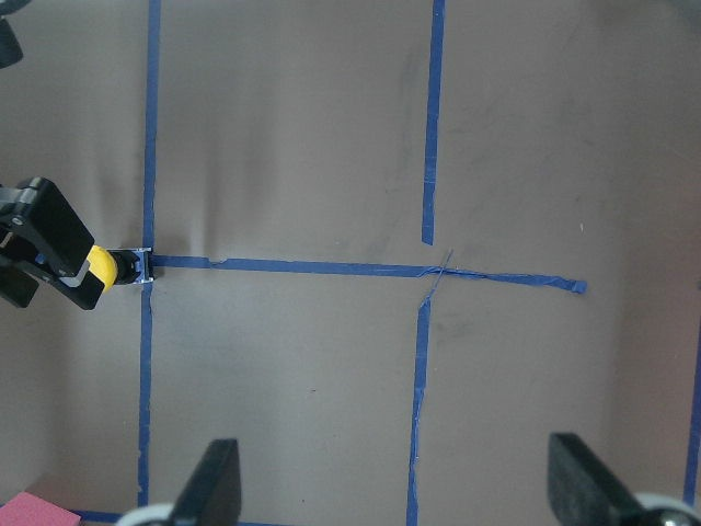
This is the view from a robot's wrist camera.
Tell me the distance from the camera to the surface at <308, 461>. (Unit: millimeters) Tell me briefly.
It's 448 mm away.
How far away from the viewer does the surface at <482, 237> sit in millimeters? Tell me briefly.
Estimated at 430 mm.
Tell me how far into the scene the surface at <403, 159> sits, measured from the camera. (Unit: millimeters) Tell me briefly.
It's 430 mm away.
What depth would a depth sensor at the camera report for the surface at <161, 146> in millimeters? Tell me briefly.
Its depth is about 439 mm.
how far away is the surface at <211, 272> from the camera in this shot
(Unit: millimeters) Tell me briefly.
It's 443 mm away.
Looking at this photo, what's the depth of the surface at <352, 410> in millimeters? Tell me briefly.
The camera is 444 mm from the surface at <352, 410>.
